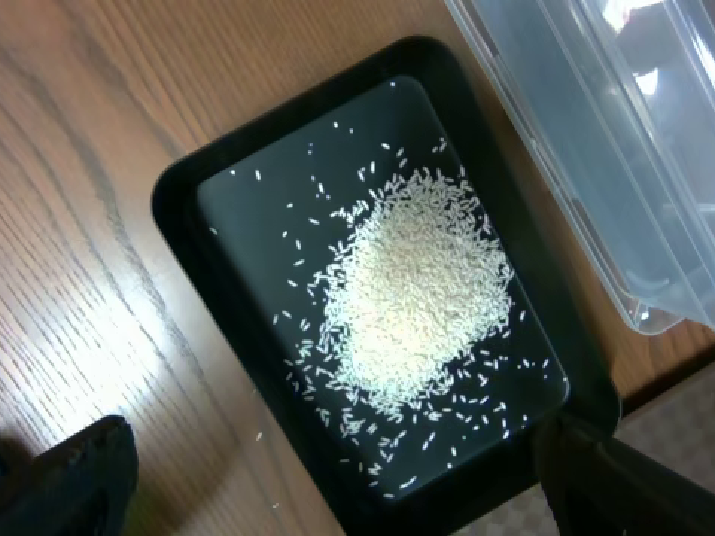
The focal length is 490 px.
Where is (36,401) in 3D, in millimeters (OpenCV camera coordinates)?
(-203, 84, 293)

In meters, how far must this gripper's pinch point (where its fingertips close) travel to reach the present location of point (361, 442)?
0.243

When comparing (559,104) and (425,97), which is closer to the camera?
(559,104)

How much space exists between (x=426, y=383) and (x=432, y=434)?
1.43 inches

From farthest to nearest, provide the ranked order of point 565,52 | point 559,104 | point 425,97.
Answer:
point 425,97, point 559,104, point 565,52

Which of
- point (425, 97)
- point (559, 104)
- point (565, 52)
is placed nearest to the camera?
point (565, 52)

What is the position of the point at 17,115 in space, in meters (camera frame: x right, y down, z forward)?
(-0.201, -0.090, 0.273)

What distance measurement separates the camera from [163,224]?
0.873 ft

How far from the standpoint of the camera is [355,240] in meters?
0.307

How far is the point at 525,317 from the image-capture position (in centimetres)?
33.0

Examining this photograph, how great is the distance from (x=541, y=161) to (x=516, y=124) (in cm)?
2.9

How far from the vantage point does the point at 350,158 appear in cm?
30.1

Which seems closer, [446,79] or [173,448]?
[446,79]

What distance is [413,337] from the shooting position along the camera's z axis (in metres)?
0.319

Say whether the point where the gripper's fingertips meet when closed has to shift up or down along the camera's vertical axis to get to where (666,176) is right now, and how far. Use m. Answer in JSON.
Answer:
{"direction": "up", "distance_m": 0.076}

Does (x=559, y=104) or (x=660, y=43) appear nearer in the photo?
(x=559, y=104)

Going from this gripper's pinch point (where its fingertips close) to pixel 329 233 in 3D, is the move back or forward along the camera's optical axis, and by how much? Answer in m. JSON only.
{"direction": "forward", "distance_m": 0.209}

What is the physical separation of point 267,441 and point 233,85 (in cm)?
22.7

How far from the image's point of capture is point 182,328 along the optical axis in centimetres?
30.1

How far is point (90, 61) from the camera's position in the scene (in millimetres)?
275

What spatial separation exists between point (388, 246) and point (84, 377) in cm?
21.0

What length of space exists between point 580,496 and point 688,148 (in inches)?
13.15

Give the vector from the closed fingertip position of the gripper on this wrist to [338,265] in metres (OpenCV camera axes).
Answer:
(-0.006, -0.035, 0.212)

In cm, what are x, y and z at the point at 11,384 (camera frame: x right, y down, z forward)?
(-21.7, 7.4, 29.0)

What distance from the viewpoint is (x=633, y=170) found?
251mm

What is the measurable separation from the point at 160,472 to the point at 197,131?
8.68 inches

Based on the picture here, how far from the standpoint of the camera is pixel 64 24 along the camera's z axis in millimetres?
271
